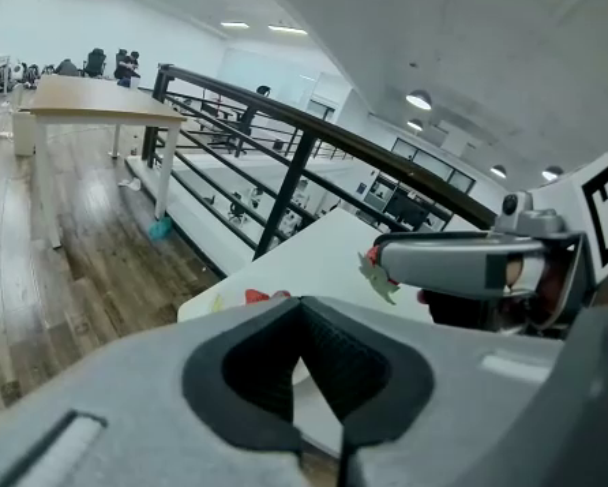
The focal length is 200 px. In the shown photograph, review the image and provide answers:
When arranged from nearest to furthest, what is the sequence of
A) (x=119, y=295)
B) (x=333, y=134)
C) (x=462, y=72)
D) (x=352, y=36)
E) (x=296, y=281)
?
1. (x=296, y=281)
2. (x=333, y=134)
3. (x=119, y=295)
4. (x=352, y=36)
5. (x=462, y=72)

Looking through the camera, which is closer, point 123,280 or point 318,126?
point 318,126

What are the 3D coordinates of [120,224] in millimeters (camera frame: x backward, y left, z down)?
(-1110, 1225, -69)

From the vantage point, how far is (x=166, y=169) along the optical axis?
1.108 metres

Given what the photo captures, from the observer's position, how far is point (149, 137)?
1.402 meters

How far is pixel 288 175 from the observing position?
904 mm

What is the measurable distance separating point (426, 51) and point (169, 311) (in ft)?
18.022

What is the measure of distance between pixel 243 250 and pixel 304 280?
107.8 cm

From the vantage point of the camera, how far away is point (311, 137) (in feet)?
2.607

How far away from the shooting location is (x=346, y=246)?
0.541m

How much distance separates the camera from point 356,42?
2.651 meters

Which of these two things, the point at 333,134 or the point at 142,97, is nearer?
the point at 333,134

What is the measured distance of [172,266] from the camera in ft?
3.668

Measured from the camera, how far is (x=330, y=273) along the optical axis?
424 mm

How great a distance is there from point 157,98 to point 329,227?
70.30 inches

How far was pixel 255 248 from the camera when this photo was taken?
3.938 feet

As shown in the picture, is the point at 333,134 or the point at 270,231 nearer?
the point at 333,134

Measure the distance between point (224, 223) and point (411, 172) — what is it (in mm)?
1073

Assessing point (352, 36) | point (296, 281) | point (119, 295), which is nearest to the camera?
point (296, 281)

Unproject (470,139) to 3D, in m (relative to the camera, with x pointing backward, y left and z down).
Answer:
(-4.849, -5.283, -2.951)

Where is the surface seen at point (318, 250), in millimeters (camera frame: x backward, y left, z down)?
(-465, -32, 16)

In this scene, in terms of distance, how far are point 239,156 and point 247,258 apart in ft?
6.695

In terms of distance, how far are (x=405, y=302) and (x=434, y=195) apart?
438 mm
